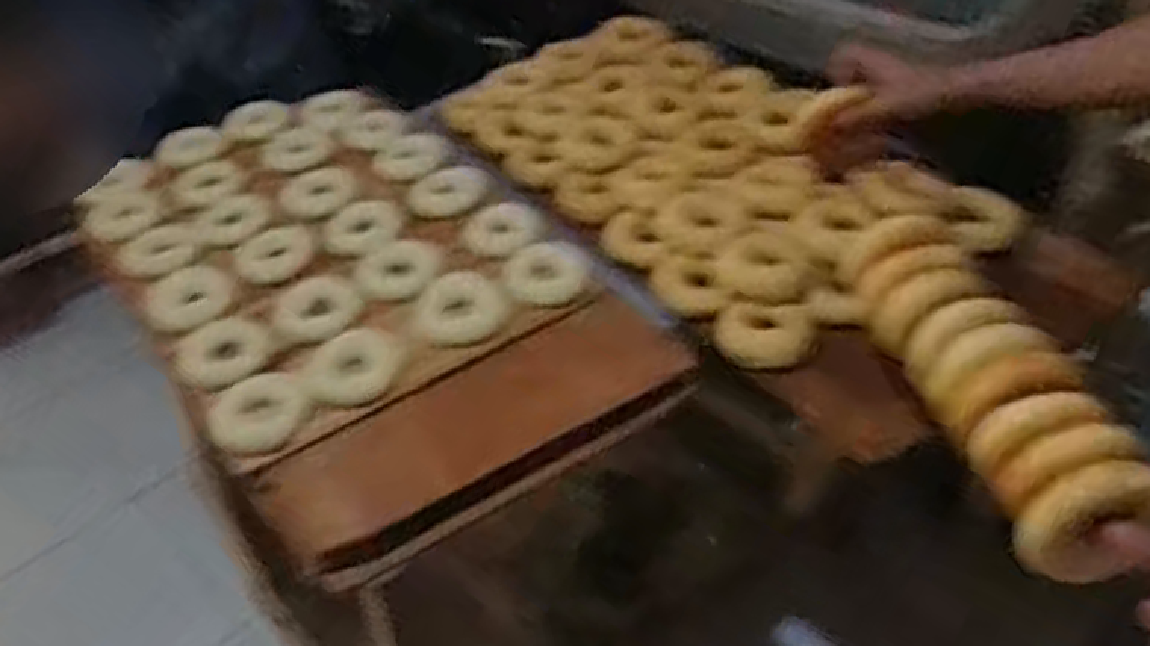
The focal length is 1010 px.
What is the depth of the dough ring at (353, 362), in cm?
95.8
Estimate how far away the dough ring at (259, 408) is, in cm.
93.2
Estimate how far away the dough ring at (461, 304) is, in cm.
100.1
